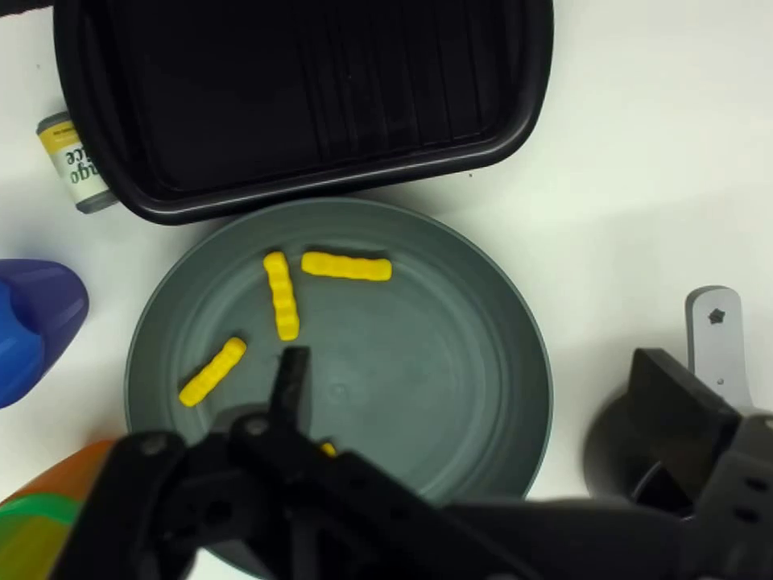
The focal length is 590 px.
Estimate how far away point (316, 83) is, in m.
0.33
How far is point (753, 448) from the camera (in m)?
0.10
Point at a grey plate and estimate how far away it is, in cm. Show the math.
Position in the image: (431, 381)
Edge pixels: (156, 293), (550, 386)
Span in the image = √((550 - 156)² + (386 - 293)²) = 405 px
True span ≈ 23.2 cm
Distance = focal length · true span / span in the image = 590 · 23.2 / 405 = 33.8 cm
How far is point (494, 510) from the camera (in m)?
0.10
